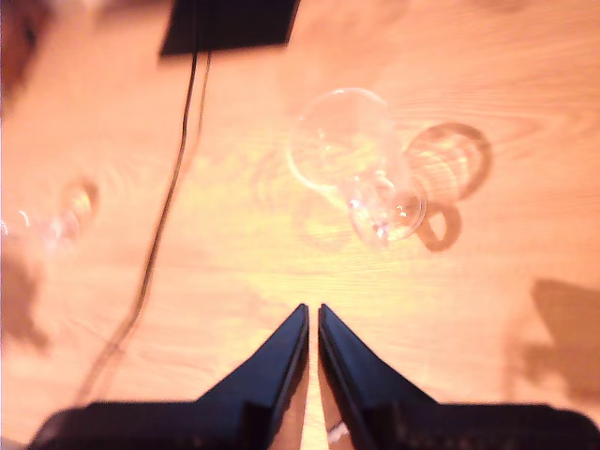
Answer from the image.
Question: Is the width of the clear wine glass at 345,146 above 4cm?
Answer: Yes.

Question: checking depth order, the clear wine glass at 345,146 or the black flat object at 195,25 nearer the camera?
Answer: clear wine glass

